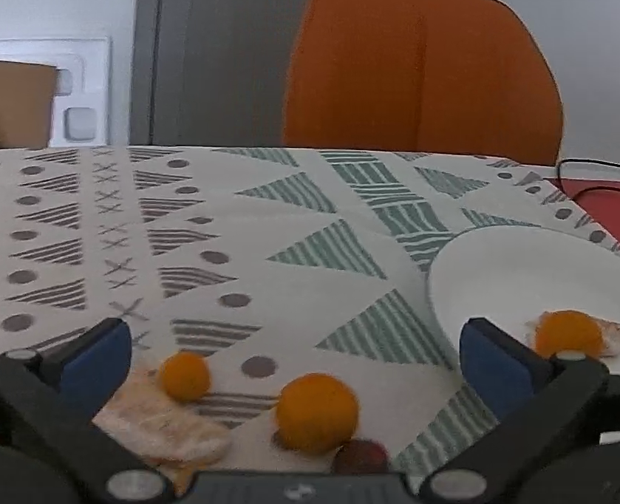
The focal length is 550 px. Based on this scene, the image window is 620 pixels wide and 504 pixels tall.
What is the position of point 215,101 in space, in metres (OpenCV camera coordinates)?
(-0.294, -0.463, 1.644)

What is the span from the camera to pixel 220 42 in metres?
1.546

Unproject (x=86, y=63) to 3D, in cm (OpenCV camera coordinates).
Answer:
(-65.3, -53.7, 144.2)

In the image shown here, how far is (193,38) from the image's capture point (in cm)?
151.4

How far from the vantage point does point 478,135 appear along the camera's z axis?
0.820 metres

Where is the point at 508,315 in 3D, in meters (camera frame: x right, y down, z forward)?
(0.128, 0.043, 0.339)

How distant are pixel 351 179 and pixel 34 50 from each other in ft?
4.334

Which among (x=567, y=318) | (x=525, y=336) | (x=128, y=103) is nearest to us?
(x=567, y=318)

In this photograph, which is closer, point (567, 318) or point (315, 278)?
point (567, 318)

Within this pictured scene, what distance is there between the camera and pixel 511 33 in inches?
31.01

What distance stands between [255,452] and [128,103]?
4.993ft

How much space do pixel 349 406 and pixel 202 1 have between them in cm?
149.2

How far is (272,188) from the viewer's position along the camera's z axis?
1.451 ft

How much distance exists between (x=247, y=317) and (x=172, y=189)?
155 millimetres

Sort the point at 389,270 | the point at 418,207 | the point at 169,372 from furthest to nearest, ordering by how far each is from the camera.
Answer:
the point at 418,207, the point at 389,270, the point at 169,372

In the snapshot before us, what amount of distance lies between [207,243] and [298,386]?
5.91 inches

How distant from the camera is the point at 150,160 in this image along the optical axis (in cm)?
45.0

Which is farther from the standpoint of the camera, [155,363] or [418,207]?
[418,207]

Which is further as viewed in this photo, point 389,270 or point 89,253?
point 389,270

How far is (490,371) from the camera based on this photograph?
0.407 feet

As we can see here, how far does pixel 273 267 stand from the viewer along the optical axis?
0.354m

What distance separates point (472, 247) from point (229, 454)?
8.16 inches

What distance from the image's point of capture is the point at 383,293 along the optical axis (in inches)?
13.69
